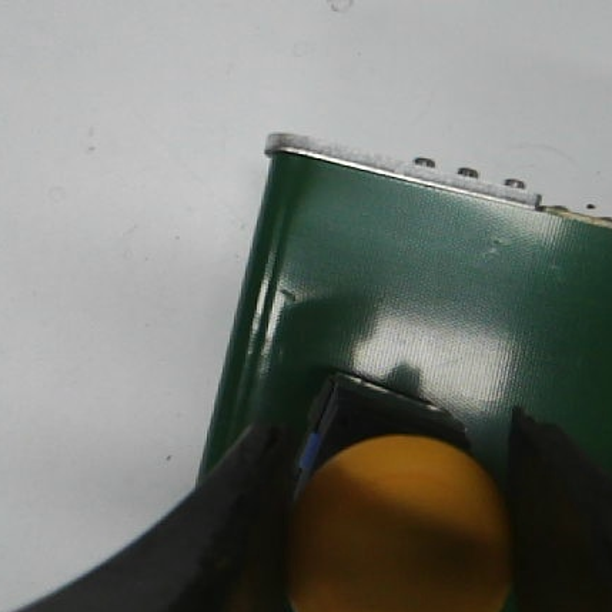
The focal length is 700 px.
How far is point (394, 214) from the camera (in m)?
0.201
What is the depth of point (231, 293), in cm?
26.4
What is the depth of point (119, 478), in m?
0.259
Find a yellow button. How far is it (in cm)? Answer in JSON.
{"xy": [401, 528], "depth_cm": 11.3}
